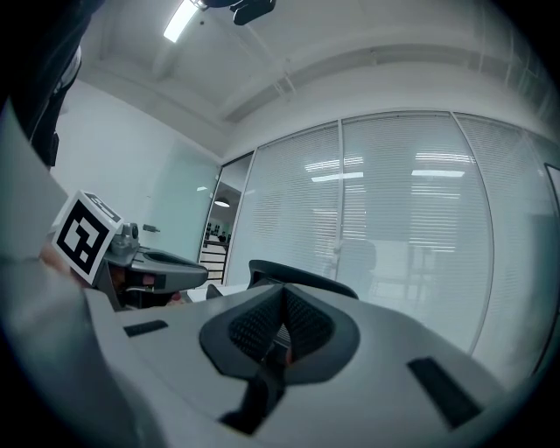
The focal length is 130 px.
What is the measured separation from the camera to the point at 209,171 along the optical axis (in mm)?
1947

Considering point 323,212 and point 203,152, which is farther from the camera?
point 203,152

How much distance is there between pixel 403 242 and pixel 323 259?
50.1 cm

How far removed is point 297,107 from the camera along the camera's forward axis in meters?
1.44

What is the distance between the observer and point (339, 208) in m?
0.86

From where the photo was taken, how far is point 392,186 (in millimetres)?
693

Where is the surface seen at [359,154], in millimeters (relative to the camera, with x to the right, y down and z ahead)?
(604, -533, 877)

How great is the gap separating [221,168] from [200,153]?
445mm

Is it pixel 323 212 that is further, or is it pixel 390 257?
pixel 323 212

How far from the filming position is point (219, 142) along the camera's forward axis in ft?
6.62

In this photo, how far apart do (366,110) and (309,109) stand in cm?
68.8

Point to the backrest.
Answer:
(302, 276)

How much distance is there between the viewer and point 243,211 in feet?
4.71

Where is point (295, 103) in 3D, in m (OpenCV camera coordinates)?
(0.192, -1.672, 1.479)

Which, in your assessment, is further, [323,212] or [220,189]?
[220,189]

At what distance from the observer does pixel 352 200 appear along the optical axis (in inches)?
32.72

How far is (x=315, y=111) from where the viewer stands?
123.8 centimetres

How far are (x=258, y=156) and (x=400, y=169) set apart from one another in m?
1.51
